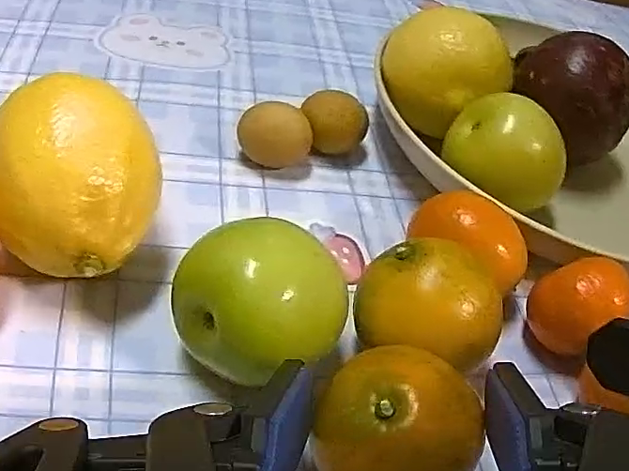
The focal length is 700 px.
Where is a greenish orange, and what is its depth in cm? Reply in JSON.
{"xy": [399, 429], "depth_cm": 13.2}
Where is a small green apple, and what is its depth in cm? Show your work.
Location: (504, 148)
Edges: (453, 120), (565, 176)
Size in the image = √((565 − 453)² + (176 − 120)²) = 125 px
Actual size ≈ 4.6 cm
Depth = focal length × actual size ÷ size in the image = 700 × 4.6 ÷ 125 = 25.8 cm
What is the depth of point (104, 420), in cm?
16.4
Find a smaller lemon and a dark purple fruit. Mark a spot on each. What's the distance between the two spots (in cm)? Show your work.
Smaller lemon: at (446, 70), depth ≈ 26.8 cm
Dark purple fruit: at (578, 94), depth ≈ 27.6 cm
Gap across the image ≈ 5.5 cm
Depth gap = 27.6 − 26.8 = 0.8 cm
Straight-line distance = √(gap across the image² + depth gap²) = √(5.5² + 0.8²) = 5.6 cm
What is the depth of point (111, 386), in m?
0.172
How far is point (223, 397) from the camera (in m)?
0.181
